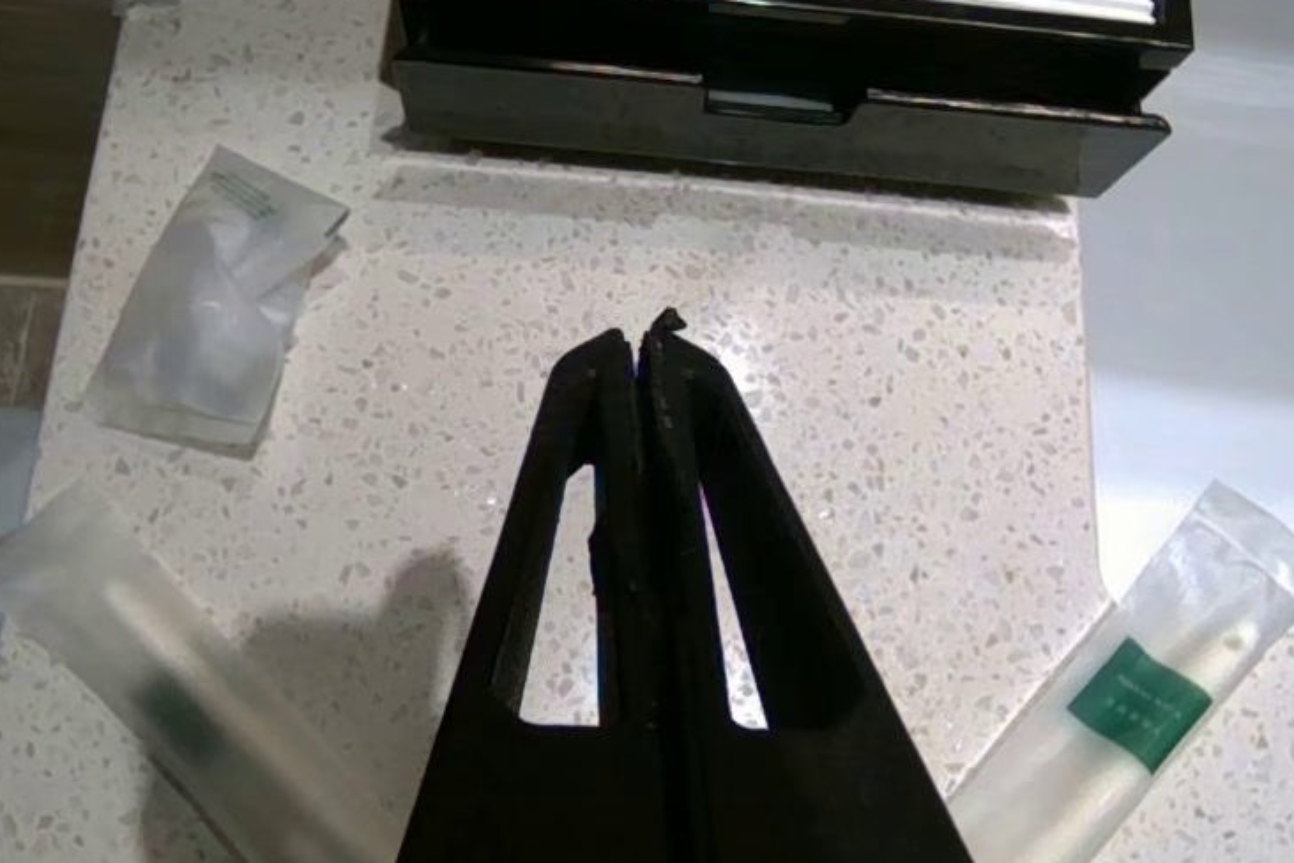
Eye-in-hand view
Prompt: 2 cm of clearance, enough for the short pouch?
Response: no

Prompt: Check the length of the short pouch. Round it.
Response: 8 cm

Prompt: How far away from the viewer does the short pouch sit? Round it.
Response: 32 cm

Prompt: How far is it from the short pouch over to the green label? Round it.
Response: 28 cm

